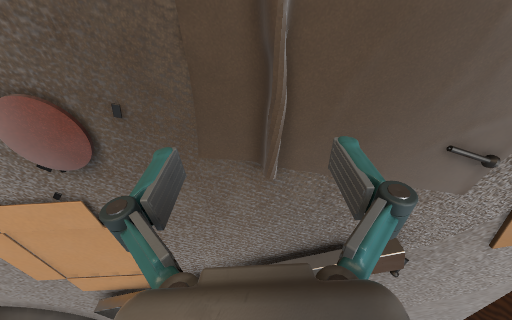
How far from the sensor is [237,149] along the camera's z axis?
0.785ft

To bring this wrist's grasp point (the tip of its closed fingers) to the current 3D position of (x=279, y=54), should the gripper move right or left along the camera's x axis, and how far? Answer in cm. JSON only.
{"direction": "right", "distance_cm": 1.8}

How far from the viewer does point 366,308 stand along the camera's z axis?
4.6 cm

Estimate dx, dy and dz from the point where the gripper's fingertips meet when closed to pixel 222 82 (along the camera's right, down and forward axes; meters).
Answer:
(-0.031, -0.070, 0.057)

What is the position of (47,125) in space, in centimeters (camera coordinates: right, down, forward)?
(-20.8, -3.4, 20.8)

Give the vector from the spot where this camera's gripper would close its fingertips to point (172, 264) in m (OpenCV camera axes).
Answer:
(-0.031, 0.041, -0.059)

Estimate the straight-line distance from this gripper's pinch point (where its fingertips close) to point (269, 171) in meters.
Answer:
0.088

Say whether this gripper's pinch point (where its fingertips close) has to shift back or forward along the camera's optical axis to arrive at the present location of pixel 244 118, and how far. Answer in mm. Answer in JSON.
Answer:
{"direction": "forward", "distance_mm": 80}

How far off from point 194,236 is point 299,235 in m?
0.175

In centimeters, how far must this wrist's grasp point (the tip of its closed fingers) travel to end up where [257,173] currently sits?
12.9

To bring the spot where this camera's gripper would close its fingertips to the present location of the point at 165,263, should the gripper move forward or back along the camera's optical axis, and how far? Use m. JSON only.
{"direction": "back", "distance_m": 0.062}

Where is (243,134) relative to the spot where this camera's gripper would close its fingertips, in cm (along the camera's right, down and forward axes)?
(-1.3, -2.6, 9.1)

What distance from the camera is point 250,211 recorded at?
12.19 inches

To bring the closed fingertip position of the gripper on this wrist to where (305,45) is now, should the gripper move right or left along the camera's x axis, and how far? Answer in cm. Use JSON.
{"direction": "right", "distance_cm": 4.2}

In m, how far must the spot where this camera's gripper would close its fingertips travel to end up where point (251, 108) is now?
0.088

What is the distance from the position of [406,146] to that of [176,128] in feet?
0.854

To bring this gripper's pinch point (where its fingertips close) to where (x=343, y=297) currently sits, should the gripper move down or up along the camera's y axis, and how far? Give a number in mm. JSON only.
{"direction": "down", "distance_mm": 34}

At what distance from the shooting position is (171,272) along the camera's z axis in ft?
0.248

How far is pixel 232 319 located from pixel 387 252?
364mm

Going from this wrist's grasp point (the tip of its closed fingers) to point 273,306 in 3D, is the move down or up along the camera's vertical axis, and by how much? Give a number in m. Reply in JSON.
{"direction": "down", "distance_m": 0.035}
